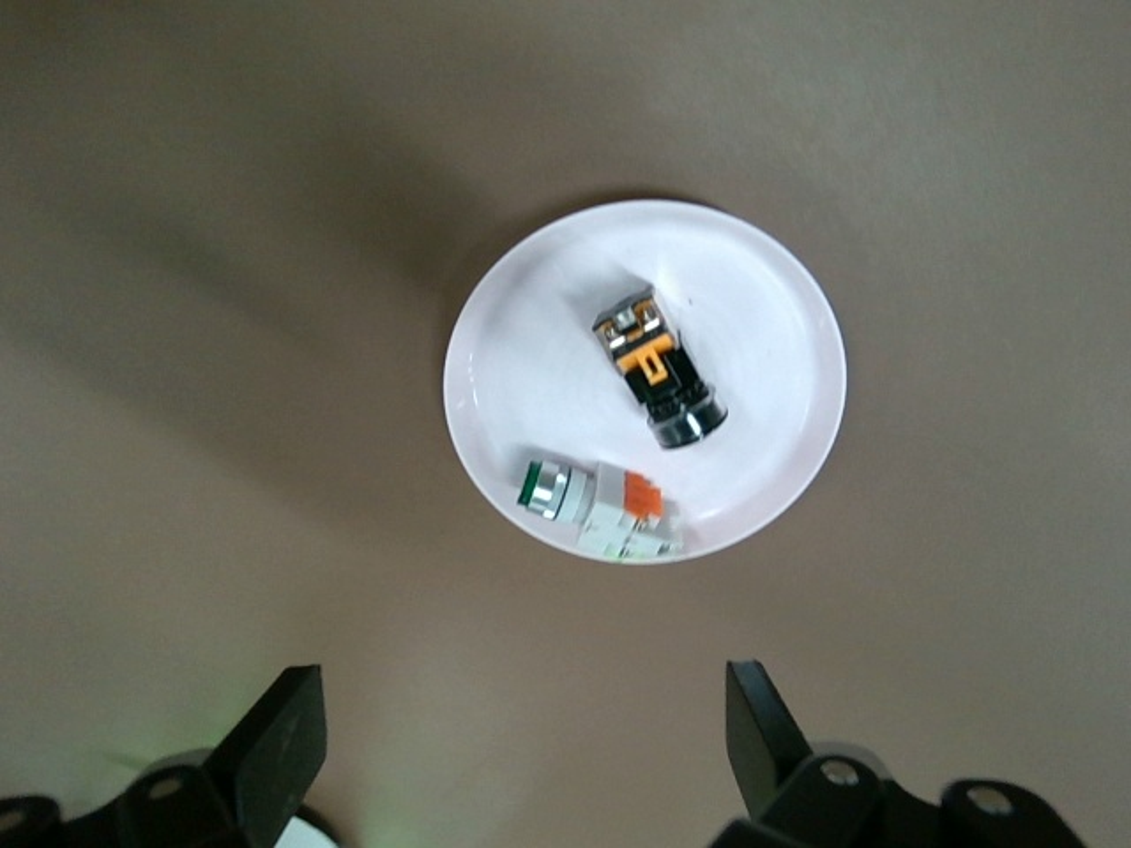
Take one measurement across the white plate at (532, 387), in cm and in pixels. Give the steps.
Actual size ≈ 18.3 cm
Edge pixels: (447, 360), (843, 398)
Size in the image = √((843 − 447)² + (398 − 360)²) = 398 px
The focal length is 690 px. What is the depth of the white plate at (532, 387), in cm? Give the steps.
Depth = focal length × actual size ÷ size in the image = 690 × 18.3 ÷ 398 = 31.7 cm
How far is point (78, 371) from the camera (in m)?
0.35
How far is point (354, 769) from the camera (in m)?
0.49
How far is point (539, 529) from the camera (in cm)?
35.1
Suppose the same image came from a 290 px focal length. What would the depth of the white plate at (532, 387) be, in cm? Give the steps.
Depth = focal length × actual size ÷ size in the image = 290 × 18.3 ÷ 398 = 13.3 cm
